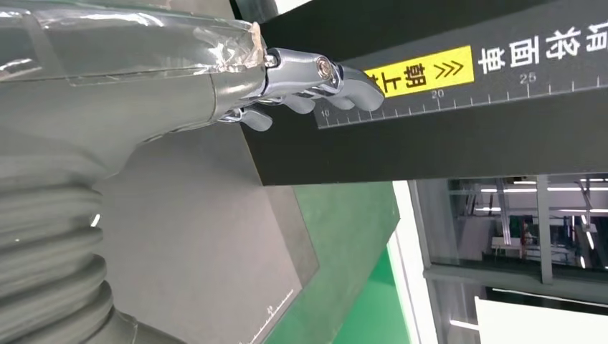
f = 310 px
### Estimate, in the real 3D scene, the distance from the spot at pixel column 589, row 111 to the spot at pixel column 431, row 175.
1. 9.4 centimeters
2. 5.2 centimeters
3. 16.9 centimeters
1

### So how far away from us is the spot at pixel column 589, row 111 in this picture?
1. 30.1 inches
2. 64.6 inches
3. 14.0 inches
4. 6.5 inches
4

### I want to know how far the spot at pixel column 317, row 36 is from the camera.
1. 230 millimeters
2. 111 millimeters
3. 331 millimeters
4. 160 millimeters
1

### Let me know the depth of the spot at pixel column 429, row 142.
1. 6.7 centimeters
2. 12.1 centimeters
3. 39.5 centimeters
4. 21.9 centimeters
4

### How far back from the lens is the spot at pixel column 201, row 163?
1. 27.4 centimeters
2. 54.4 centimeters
1

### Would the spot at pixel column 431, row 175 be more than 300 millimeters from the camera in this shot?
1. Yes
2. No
2

